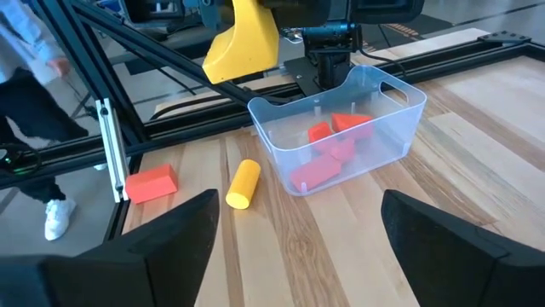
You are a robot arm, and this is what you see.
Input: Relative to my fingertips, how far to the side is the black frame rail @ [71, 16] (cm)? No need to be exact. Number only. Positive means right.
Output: -26
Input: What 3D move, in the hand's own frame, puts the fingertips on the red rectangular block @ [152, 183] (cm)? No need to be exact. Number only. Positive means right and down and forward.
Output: [-18, 11, 23]
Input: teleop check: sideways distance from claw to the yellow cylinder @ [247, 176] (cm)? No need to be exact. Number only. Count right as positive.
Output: -5
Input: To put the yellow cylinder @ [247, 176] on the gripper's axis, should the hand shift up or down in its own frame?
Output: down
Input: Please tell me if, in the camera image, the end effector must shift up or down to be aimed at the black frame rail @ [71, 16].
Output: up
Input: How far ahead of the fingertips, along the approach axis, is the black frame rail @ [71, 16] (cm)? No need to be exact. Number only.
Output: 28
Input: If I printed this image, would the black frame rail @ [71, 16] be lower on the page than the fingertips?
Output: no
